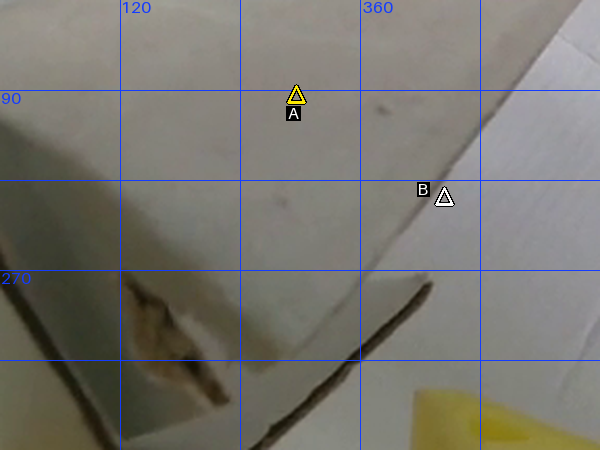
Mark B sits twenty-one centimetres from the camera.
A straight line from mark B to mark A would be seventeen centimetres long.
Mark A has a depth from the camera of four centimetres.
